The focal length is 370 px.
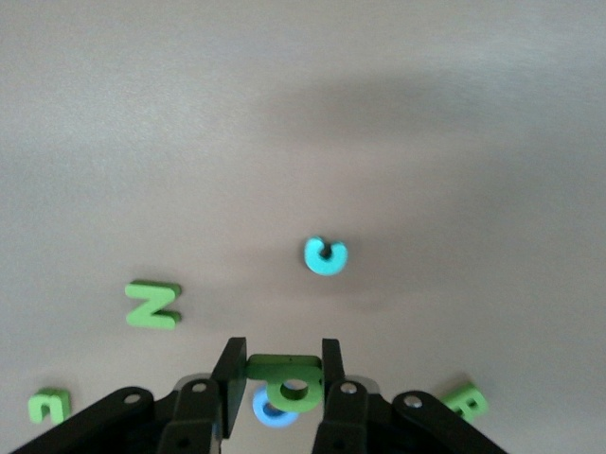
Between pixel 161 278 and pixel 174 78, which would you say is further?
pixel 161 278

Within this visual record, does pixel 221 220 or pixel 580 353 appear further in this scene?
pixel 580 353

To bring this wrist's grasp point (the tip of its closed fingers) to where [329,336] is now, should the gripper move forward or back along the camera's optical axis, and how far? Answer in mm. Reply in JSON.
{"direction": "forward", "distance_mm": 84}

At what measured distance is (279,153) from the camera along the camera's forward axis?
0.693ft

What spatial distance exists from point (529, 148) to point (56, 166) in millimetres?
276

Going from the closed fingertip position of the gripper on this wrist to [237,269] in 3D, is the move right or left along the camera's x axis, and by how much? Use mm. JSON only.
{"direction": "left", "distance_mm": 33}

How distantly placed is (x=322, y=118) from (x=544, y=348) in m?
0.219

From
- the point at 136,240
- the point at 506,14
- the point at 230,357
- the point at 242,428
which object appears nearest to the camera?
the point at 230,357

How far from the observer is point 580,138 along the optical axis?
210 millimetres

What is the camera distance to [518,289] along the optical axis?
0.239 m

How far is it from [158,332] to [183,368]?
3.2 centimetres

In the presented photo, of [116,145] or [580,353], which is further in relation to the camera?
[580,353]

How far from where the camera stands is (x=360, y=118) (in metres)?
0.206

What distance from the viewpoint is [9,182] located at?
214 mm

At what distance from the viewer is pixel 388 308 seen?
242mm

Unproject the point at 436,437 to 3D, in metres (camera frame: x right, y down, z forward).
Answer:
(0.033, 0.053, 0.093)

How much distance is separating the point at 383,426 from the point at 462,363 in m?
0.177

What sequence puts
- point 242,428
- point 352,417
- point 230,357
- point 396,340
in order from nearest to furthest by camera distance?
1. point 352,417
2. point 230,357
3. point 396,340
4. point 242,428

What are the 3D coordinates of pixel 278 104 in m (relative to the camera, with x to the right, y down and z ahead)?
(-0.015, -0.070, 0.203)

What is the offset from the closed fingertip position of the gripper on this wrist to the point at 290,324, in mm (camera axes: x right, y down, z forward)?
(0, 0, 81)

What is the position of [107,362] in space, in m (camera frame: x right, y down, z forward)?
(-0.138, 0.092, 0.253)

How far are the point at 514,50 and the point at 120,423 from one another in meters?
0.242

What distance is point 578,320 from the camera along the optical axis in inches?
9.71

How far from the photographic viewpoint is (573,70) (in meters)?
0.199

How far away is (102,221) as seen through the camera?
222 millimetres

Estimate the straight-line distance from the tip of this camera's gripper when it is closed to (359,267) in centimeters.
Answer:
9.1
